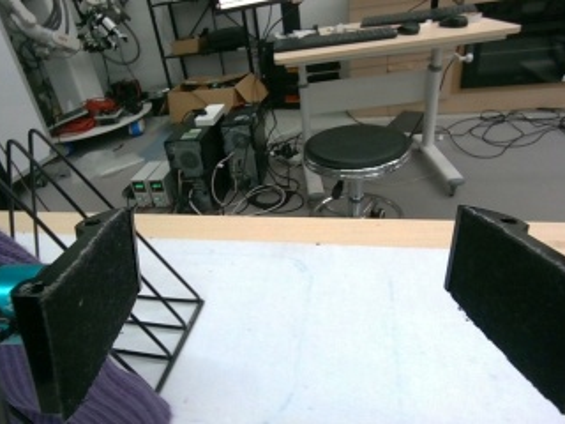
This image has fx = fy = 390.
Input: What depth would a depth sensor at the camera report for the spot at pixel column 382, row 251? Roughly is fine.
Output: 39 cm
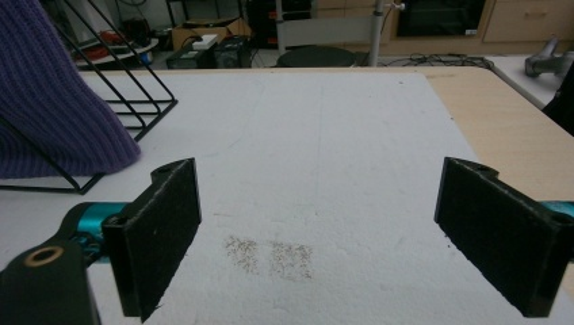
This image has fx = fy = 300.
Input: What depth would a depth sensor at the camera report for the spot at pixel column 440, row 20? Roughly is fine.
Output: 227 cm
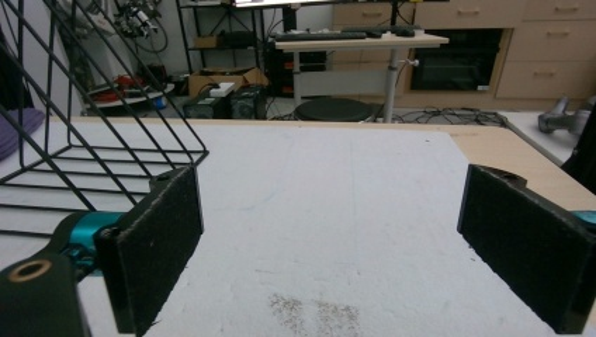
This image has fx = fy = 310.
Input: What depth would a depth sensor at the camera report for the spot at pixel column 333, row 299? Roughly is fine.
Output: 18 cm
